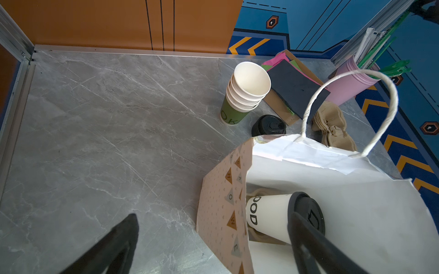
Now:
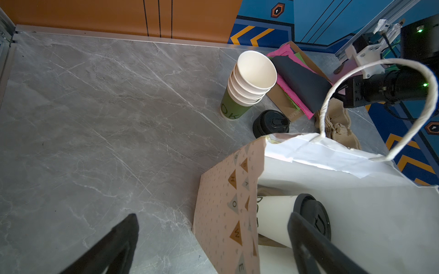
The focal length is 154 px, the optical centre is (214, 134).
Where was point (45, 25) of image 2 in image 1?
[60, 44]
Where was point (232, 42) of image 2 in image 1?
[230, 52]
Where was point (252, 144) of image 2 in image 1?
[244, 144]
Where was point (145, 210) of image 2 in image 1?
[152, 211]
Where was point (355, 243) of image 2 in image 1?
[345, 236]
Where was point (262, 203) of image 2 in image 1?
[260, 202]
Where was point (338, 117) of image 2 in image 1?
[334, 120]
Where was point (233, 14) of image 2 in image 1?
[230, 27]
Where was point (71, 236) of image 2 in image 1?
[84, 235]
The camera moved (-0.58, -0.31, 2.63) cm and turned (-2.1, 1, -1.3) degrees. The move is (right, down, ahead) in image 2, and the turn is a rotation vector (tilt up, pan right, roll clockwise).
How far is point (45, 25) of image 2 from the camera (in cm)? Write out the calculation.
Same point in image 1: (60, 44)
Lens distortion: small, but non-square pixels can throw off triangulation
Depth by eye ≈ 41.3 cm
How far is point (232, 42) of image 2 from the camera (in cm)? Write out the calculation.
Same point in image 1: (230, 52)
Lens distortion: small, but non-square pixels can throw off triangulation
Depth by eye ≈ 58.3 cm
